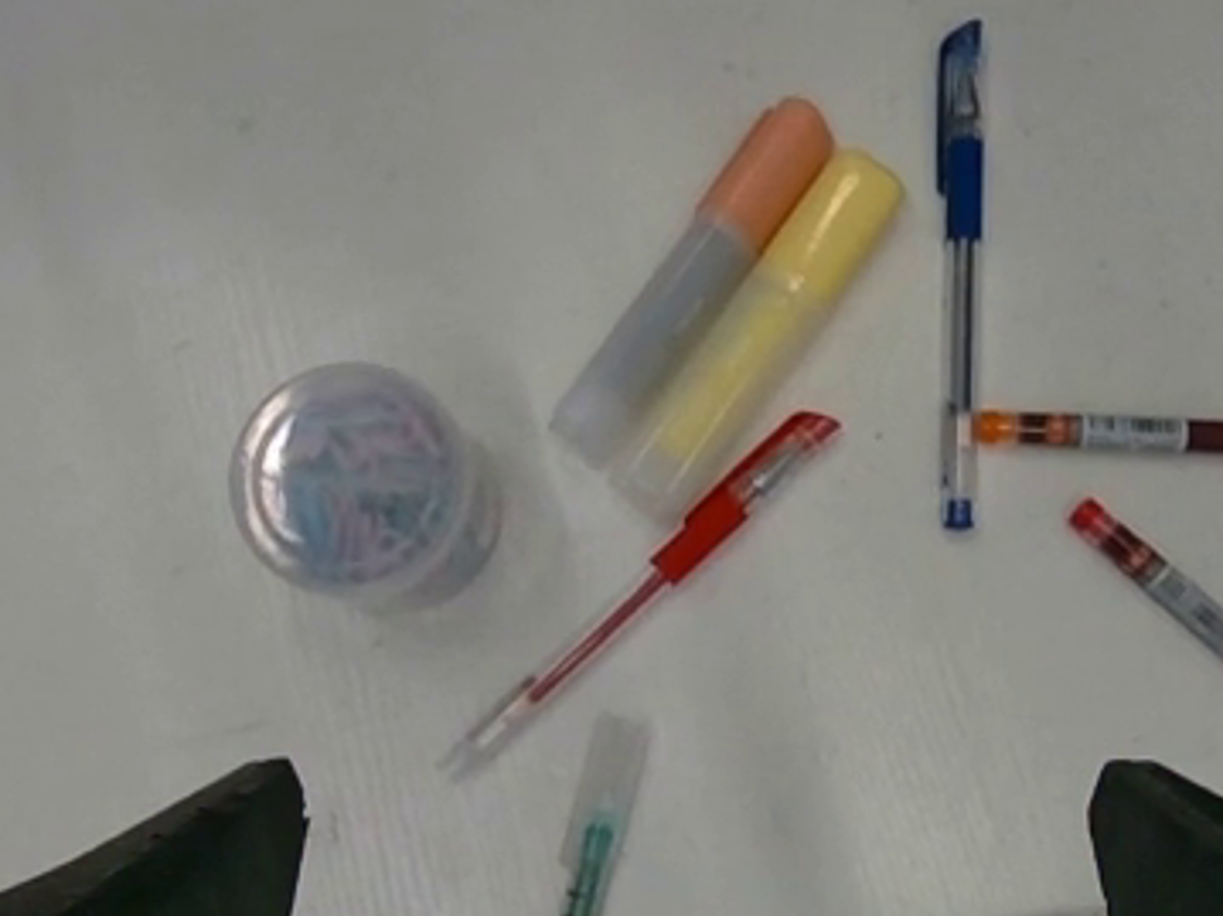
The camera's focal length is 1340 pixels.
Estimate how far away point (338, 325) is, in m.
0.389
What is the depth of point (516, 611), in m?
0.381
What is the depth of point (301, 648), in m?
0.381
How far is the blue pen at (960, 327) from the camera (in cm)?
39.3
